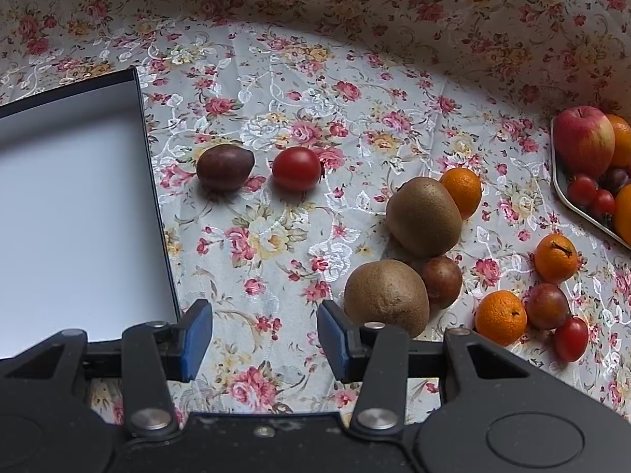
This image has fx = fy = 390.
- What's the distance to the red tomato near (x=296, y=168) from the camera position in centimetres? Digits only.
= 27.8
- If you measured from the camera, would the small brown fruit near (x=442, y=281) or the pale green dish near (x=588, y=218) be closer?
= small brown fruit
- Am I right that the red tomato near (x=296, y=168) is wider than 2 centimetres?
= Yes.
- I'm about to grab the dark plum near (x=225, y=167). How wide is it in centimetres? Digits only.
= 4.1
